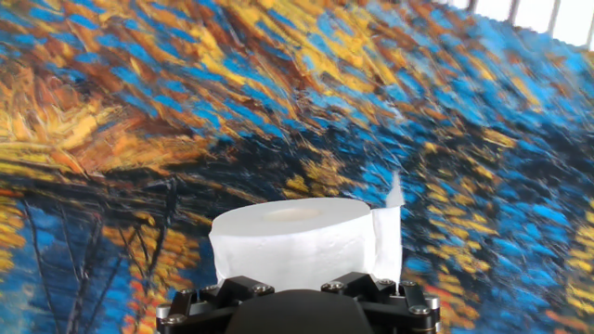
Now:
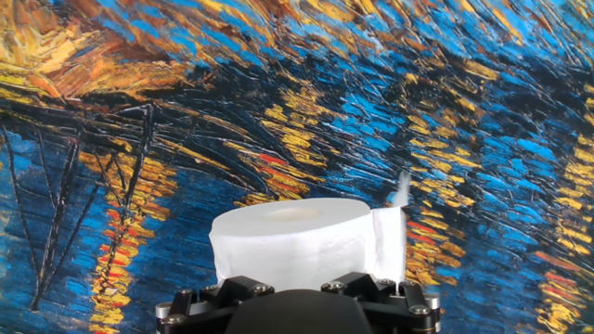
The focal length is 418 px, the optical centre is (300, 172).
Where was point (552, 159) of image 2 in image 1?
[565, 223]
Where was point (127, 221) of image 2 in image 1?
[151, 293]
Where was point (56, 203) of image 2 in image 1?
[79, 277]
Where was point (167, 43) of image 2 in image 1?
[190, 117]
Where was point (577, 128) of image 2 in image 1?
[589, 192]
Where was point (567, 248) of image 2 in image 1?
[577, 307]
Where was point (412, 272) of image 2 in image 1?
out of view
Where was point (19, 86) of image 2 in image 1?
[42, 164]
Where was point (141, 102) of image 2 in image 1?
[165, 176]
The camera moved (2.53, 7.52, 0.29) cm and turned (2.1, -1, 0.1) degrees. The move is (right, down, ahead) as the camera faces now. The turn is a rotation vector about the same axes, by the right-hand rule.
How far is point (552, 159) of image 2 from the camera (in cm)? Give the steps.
In image 1: (565, 223)
Lens distortion: small
Corrected for the turn = (565, 223) rotated by (-2.1, 1, -0.1) degrees = (577, 239)
Shift in y = 239 - 159 = 80 px
Pixels from centre = 239 - 172 = 67 px
Depth = (focal length * move down - pixels from centre * move ahead) / shift = (418 * 7.52 - 67 * 0.29) / 80 = (3143.36 - 19.43) / 80 = 3123.93 / 80 = 39.0 cm
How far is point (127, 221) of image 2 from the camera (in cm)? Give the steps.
In image 1: (151, 293)
Lens distortion: small
Corrected for the turn = (151, 293) rotated by (-2.1, 1, -0.1) degrees = (158, 309)
Shift in y = 309 - 221 = 88 px
Pixels from centre = 309 - 172 = 137 px
Depth = (focal length * move down - pixels from centre * move ahead) / shift = (418 * 7.52 - 137 * 0.29) / 88 = (3143.36 - 39.73) / 88 = 3103.63 / 88 = 35.3 cm
